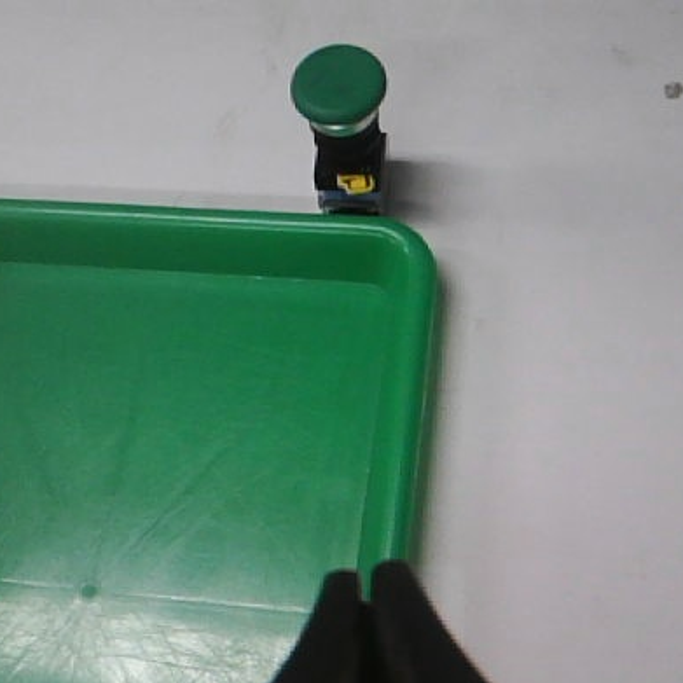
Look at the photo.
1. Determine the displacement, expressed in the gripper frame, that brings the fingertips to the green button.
left: 14 millimeters, up: 66 millimeters, forward: 264 millimeters
